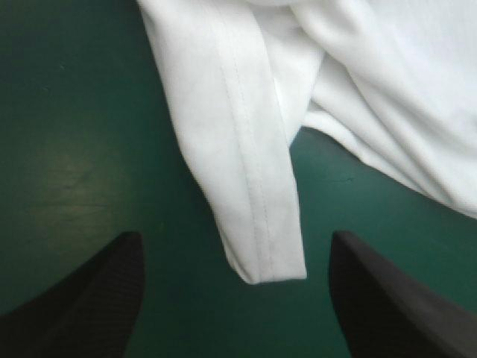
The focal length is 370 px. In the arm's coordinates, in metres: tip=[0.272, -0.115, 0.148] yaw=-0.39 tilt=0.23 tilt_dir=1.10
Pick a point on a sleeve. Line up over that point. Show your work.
Sleeve: at (256, 216)
Going straight down, the gripper lands at: (236, 217)
Offset right in the picture ≈ 0.009 m
Offset up in the picture ≈ -0.001 m
Picture right, in the arm's axes = (cos(yaw), sin(yaw)) = (cos(-0.39), sin(-0.39)) = (0.925, -0.380)
Picture up, in the arm's axes = (-sin(yaw), cos(yaw)) = (0.380, 0.925)
Move = offset right × picture right + offset up × picture up = 0.009 × (0.925, -0.380) + (-0.001) × (0.380, 0.925) = (0.008, -0.004) m
Target = tip + move = (0.272, -0.115) + (0.008, -0.004) = (0.280, -0.119) m
Distance to move = √(0.008² + (-0.004)²) = 0.009 m
Lined up before moving (within 0.02 m)? 0.009 < 0.02, so yes
